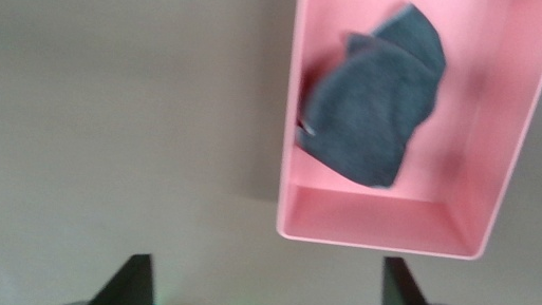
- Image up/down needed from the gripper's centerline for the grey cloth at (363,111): Up
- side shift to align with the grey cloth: 9 cm right
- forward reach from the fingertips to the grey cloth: 34 cm
